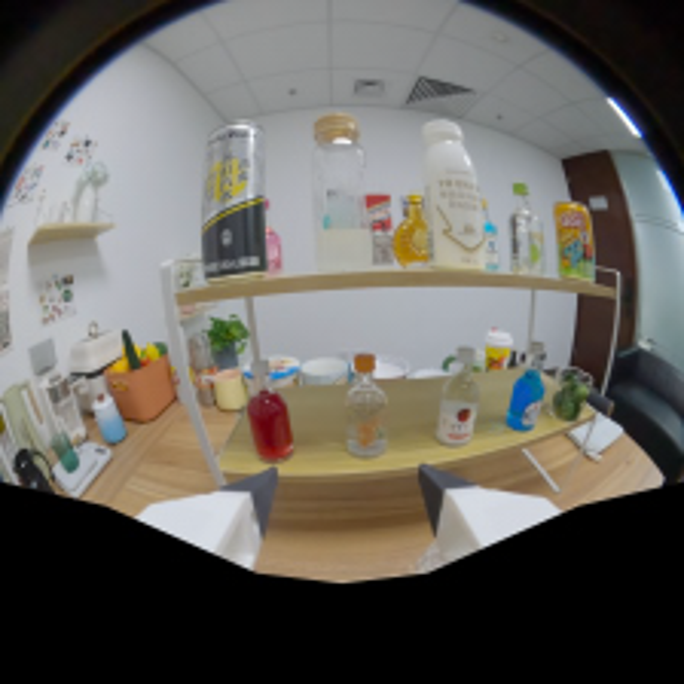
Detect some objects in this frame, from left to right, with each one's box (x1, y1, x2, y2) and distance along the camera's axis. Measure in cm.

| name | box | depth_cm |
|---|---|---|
| brown basket | [104, 354, 177, 421] | 53.7 |
| two-tier wooden shelf rack | [162, 263, 620, 486] | 32.6 |
| black and silver can | [202, 119, 269, 281] | 16.7 |
| green potted plant | [205, 315, 250, 369] | 133.8 |
| red liquid bottle | [247, 360, 293, 464] | 22.3 |
| clear glass bottle | [315, 113, 373, 272] | 18.9 |
| clear glass bottle | [345, 354, 388, 458] | 22.1 |
| clear glass bottle | [394, 195, 431, 269] | 29.2 |
| white bottle | [421, 119, 486, 269] | 18.3 |
| clear glass bottle | [437, 348, 479, 446] | 22.5 |
| clear glass bottle | [482, 198, 501, 272] | 27.8 |
| blue liquid bottle | [507, 342, 547, 431] | 23.0 |
| clear glass bottle | [510, 183, 531, 275] | 19.0 |
| clear glass bottle | [528, 205, 547, 275] | 18.8 |

